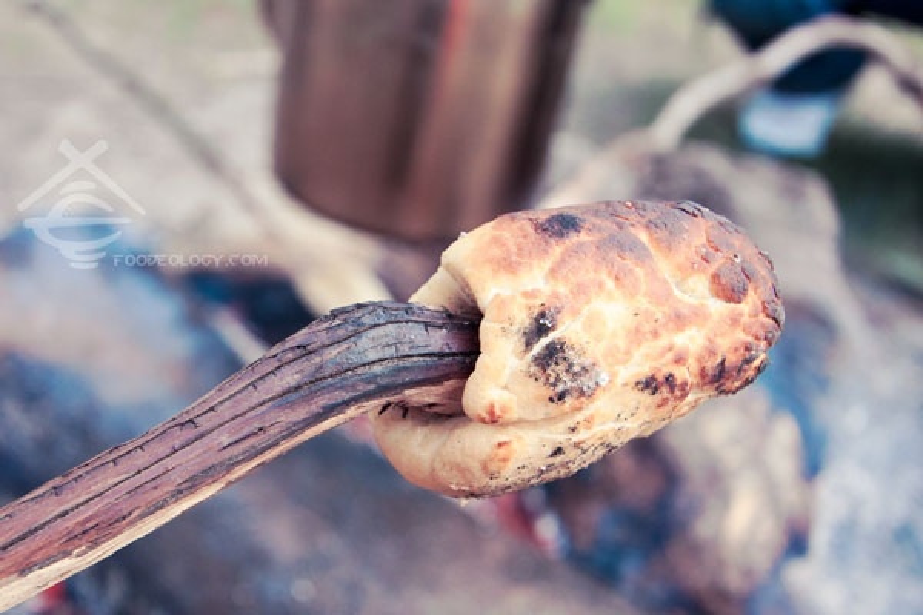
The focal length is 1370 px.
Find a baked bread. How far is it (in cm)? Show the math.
Position in the image: (585, 340)
Opposite edges: (382, 448), (754, 248)
Size in pixels = √((754 - 382)² + (448 - 248)²) = 422 px
Actual size ≈ 9.5 cm
Depth = focal length · actual size / size in pixels = 1370 · 9.5 / 422 = 30.8 cm
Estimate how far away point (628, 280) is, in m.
0.307
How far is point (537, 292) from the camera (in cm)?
30.2
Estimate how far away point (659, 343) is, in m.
0.308
